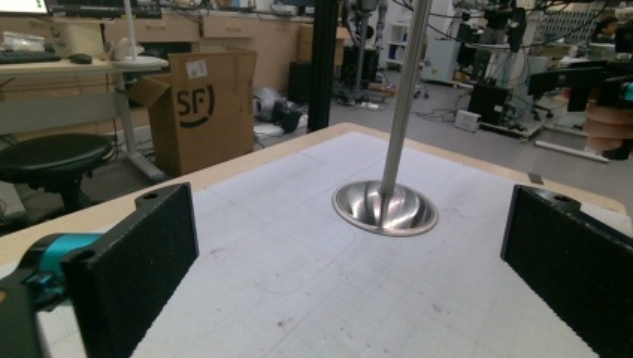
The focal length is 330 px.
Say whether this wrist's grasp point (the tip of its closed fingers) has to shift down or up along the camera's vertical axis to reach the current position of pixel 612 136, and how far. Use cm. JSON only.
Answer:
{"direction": "up", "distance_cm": 5.5}

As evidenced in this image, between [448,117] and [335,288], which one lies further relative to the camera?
[448,117]

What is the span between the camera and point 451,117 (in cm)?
359.3

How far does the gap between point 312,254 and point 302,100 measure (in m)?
3.243

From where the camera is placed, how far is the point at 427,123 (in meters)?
3.320

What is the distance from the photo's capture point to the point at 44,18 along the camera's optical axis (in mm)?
1363

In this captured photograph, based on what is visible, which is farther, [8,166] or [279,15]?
[279,15]

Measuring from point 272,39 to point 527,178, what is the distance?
121.75 inches

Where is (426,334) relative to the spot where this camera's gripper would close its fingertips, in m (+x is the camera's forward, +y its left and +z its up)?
(0.163, -0.084, -0.126)

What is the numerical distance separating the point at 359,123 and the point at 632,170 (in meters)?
2.157

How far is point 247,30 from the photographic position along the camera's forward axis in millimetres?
2978

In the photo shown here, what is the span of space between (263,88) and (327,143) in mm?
2215

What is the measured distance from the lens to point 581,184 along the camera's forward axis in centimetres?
221.5

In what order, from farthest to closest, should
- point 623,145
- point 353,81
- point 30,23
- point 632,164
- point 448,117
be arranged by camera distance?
point 353,81 > point 448,117 > point 632,164 > point 30,23 > point 623,145

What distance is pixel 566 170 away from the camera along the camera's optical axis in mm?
2422

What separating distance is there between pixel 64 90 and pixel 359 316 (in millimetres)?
2071

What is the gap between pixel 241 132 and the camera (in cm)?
198.9

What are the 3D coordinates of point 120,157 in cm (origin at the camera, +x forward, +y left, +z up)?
(198.8, 121.2, 13.5)

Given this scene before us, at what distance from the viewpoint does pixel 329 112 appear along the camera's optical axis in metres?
1.620

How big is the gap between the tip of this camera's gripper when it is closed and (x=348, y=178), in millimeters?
430

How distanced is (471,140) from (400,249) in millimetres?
2846

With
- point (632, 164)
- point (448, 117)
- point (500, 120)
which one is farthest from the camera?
point (448, 117)

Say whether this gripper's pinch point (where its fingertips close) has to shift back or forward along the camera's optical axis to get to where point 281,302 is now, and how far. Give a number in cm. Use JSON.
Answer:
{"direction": "forward", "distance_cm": 18.4}

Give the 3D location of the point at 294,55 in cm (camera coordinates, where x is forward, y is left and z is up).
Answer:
(356.7, 24.1, 136.0)

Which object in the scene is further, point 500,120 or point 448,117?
point 448,117

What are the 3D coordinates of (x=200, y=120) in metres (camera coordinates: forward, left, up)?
(1.729, 0.619, 0.316)

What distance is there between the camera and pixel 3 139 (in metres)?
1.562
